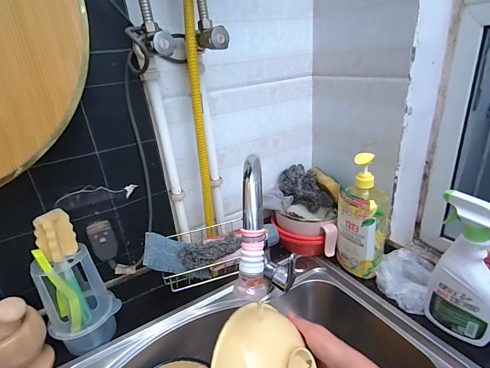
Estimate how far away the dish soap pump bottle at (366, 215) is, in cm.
61.7
